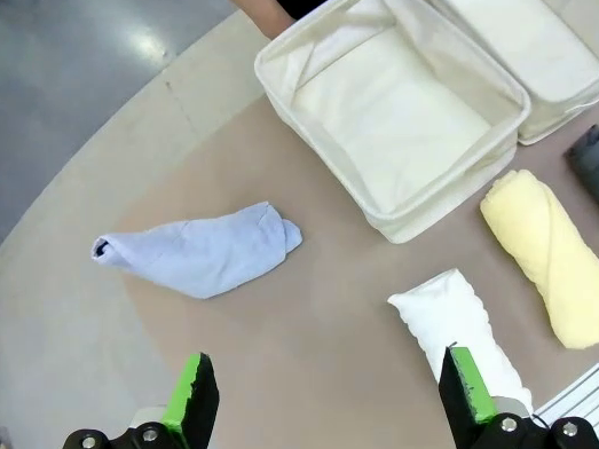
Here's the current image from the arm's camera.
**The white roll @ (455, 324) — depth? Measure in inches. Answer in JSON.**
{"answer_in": 17.0}

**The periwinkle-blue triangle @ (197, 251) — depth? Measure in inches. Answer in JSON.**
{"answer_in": 19.5}

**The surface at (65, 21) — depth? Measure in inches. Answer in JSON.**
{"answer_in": 85.7}

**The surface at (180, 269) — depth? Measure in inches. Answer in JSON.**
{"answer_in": 19.3}

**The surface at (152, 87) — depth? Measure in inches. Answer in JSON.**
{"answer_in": 70.8}

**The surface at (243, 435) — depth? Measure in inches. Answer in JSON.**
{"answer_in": 21.9}

